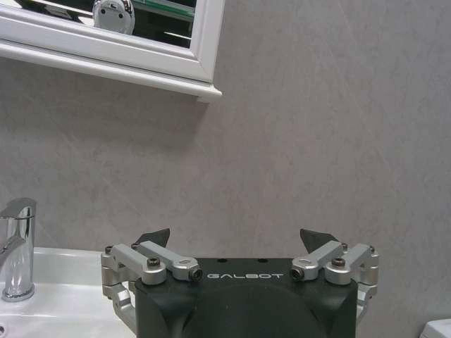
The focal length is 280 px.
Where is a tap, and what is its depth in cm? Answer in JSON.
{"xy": [16, 250], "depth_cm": 49.4}
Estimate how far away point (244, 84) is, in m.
0.624
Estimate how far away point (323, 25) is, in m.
0.642
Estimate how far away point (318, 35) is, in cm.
64.3
